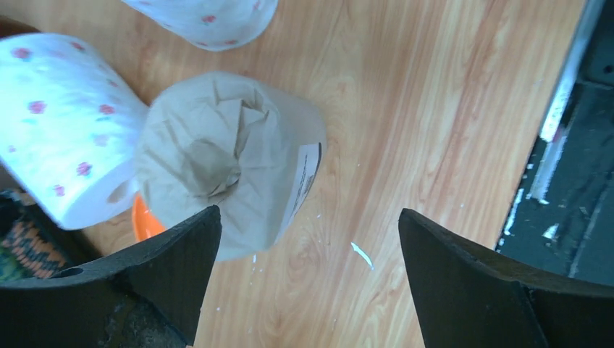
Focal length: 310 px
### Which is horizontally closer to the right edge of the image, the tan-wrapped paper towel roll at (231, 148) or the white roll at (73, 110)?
the tan-wrapped paper towel roll

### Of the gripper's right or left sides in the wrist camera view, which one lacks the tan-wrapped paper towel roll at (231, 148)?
right

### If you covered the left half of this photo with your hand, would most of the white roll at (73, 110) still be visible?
no

